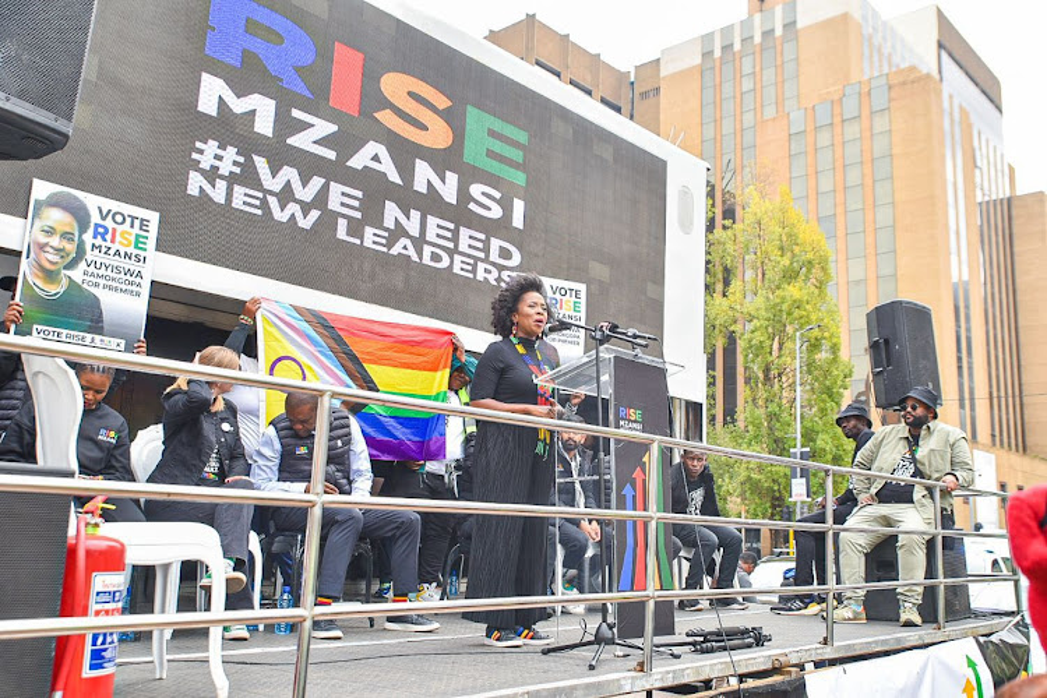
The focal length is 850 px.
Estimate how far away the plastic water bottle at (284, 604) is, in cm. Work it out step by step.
Edge pixels: (287, 585), (282, 635)
Real size: about 28.6 cm
Size in pixels = sqrt((287 - 282)^2 + (635 - 585)^2) = 50 px
Depth = focal length * real size / size in pixels = 850 * 28.6 / 50 = 486.2 cm
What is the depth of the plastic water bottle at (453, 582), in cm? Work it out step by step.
Edge pixels: (453, 567), (451, 599)
Real size: about 21.0 cm
Size in pixels = sqrt((453 - 451)^2 + (599 - 567)^2) = 32 px
Depth = focal length * real size / size in pixels = 850 * 21.0 / 32 = 557.8 cm
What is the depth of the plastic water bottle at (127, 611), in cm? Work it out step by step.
Edge pixels: (128, 579), (128, 642)
Real size: about 32.8 cm
Size in pixels = 642 - 579 = 63 px
Depth = focal length * real size / size in pixels = 850 * 32.8 / 63 = 442.5 cm
